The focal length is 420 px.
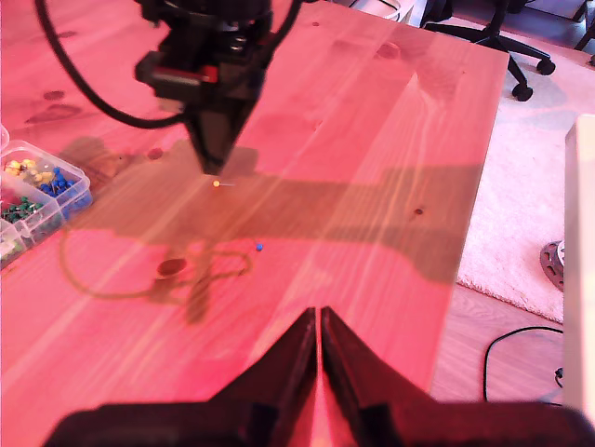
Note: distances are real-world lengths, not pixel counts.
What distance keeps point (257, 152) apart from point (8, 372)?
0.200 metres

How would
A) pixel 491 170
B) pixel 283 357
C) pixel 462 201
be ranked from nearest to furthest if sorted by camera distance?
pixel 283 357
pixel 462 201
pixel 491 170

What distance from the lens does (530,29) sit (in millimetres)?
2354

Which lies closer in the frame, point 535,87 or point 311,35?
point 311,35

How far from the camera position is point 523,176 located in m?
1.405

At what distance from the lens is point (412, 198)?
299mm

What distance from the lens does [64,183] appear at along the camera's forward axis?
0.258 metres

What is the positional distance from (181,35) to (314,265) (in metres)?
0.138

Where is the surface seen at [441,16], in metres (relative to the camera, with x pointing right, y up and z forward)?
(0.738, 1.138, 2.272)

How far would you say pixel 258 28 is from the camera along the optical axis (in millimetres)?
216

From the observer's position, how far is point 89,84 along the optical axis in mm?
349

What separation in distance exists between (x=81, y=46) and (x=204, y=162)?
0.229 m

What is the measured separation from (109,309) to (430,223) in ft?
0.665

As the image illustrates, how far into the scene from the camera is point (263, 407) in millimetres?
65

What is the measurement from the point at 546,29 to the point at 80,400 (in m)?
2.896

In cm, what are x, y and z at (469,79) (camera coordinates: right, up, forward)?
(16.9, 15.2, 43.2)

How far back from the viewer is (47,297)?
21.6 centimetres

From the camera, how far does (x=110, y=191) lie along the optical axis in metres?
0.271

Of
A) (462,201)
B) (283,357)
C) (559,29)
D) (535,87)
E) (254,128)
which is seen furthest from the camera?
(559,29)

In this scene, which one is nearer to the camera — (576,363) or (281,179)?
(576,363)

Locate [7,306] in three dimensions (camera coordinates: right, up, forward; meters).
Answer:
(-0.147, -0.039, 0.210)

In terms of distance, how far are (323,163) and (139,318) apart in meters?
0.169

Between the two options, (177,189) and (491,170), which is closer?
(177,189)
